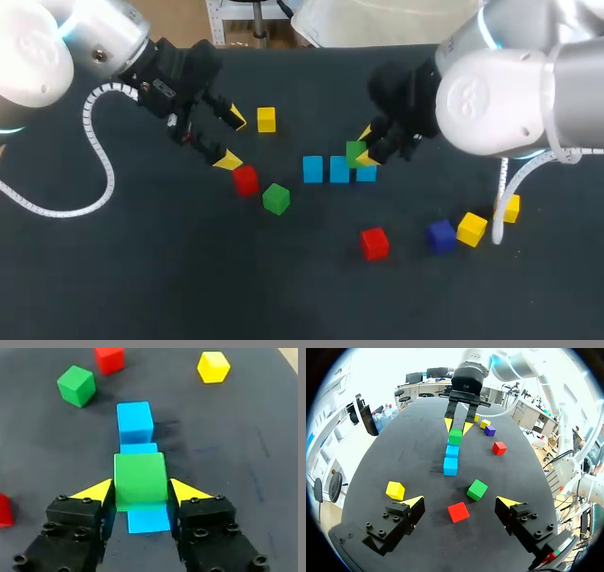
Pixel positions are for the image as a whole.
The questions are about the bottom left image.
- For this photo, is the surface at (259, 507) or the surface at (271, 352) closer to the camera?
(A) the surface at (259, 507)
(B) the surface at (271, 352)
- (A) the surface at (259, 507)
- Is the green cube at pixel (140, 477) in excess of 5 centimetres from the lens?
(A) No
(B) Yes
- (B) Yes
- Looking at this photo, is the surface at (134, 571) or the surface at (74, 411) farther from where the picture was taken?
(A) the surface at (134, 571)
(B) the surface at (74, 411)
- (B) the surface at (74, 411)
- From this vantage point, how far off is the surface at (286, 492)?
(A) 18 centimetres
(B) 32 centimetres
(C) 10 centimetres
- (A) 18 centimetres
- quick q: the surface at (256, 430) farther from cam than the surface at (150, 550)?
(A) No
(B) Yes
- (B) Yes
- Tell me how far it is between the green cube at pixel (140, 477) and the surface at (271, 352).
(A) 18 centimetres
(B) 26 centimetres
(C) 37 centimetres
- (C) 37 centimetres
